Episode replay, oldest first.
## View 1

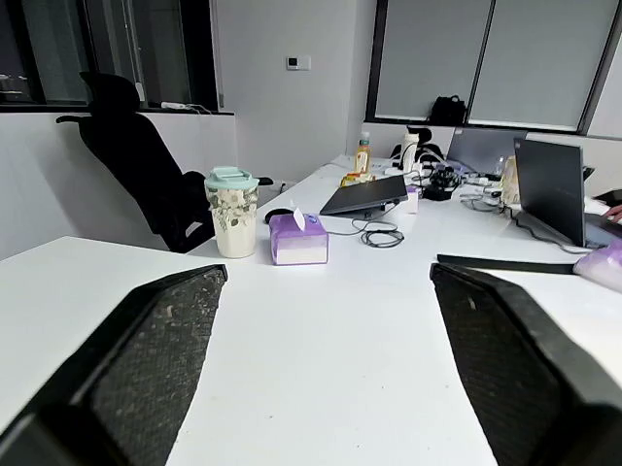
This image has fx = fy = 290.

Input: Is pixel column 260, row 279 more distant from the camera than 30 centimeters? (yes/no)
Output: yes
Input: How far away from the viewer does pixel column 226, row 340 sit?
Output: approx. 34.8 centimeters
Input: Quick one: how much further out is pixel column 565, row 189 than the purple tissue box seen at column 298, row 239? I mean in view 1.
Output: approx. 17.6 centimeters
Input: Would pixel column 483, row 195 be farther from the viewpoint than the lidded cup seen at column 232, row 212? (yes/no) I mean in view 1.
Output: yes
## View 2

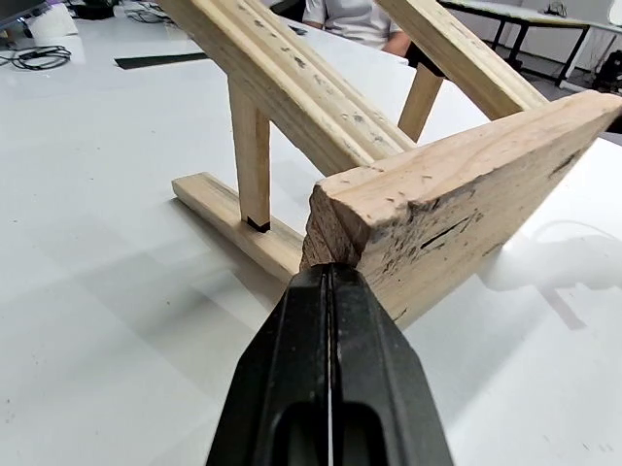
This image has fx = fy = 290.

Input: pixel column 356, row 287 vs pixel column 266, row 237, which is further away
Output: pixel column 266, row 237
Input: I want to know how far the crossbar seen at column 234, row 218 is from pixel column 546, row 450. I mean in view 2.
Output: approx. 25.2 centimeters
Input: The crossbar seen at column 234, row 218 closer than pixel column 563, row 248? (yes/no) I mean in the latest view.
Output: yes
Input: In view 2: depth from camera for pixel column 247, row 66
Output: approx. 13.4 centimeters
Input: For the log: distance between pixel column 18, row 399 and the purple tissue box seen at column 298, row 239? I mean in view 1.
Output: approx. 37.9 centimeters
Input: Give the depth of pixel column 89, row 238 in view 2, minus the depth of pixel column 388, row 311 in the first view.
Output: -18.3 centimeters
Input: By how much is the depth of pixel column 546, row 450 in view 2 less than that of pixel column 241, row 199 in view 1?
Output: 32.9 centimeters
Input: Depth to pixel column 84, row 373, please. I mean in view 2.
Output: approx. 16.3 centimeters
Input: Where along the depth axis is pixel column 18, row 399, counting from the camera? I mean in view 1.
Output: approx. 26.2 centimeters
